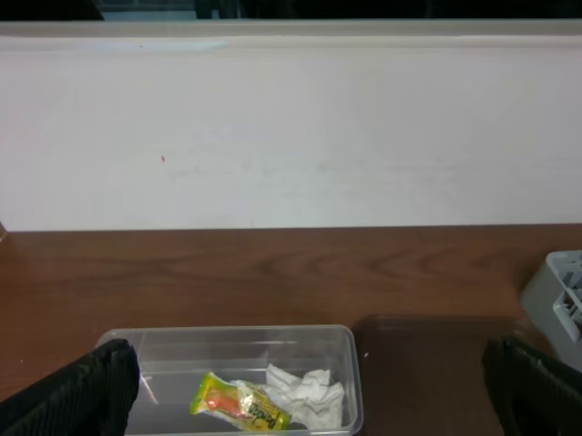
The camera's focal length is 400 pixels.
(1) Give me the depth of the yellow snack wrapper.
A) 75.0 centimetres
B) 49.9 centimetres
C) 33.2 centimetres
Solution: B
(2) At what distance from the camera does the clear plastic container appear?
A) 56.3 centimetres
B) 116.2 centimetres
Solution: A
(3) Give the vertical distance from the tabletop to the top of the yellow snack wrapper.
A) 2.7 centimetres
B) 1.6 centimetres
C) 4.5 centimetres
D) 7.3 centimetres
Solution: C
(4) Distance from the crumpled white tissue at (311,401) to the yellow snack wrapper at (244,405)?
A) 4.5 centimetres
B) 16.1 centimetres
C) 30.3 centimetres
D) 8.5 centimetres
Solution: D
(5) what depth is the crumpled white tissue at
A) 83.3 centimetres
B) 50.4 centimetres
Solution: B
